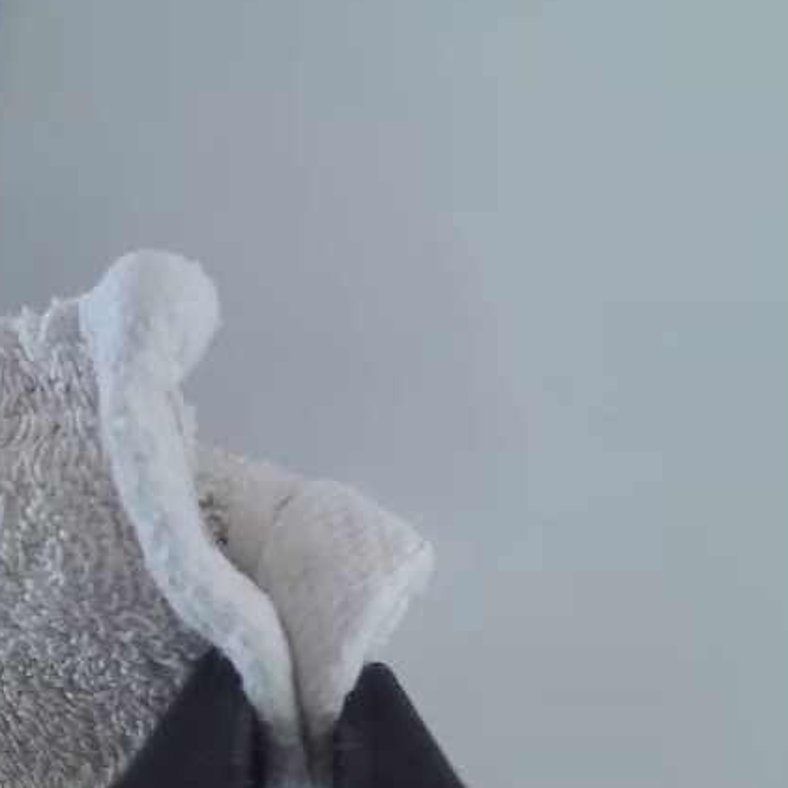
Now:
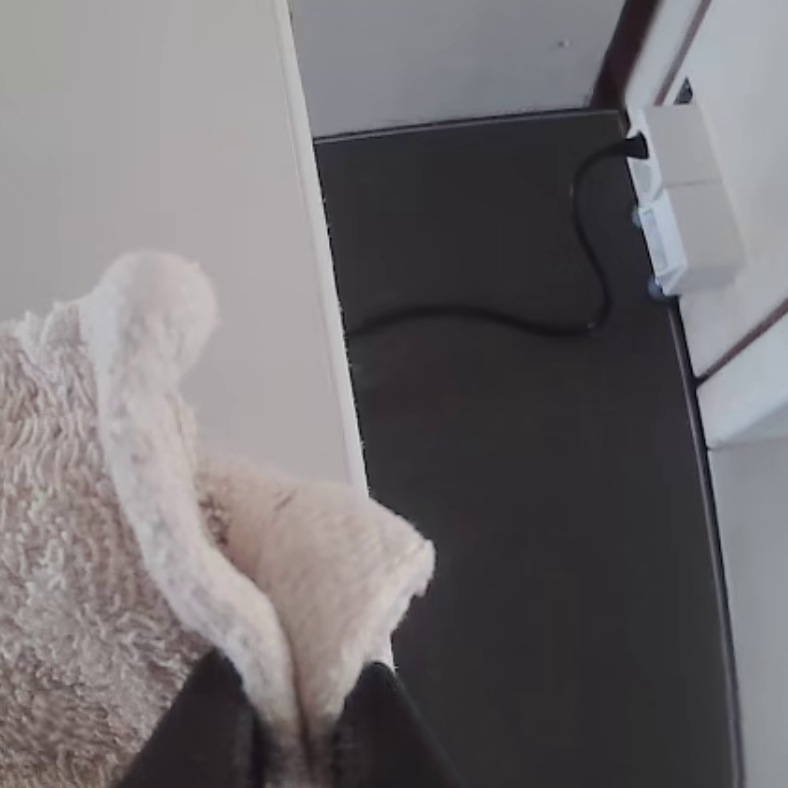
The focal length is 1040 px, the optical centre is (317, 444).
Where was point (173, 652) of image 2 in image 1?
moved
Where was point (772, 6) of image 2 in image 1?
out of view
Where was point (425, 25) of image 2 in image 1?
out of view
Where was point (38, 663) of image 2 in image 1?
moved
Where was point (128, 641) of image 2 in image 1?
moved
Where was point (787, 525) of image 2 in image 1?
out of view
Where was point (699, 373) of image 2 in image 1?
out of view
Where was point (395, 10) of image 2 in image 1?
out of view
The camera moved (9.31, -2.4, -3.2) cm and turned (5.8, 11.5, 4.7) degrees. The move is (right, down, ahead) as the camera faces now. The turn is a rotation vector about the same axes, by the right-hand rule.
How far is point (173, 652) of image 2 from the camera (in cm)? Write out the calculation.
In image 1: it moved, so can't triangulate
Depth ≈ 11.5 cm
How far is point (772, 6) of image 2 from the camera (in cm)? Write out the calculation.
In image 1: out of view, so can't triangulate
Depth ≈ 55.5 cm
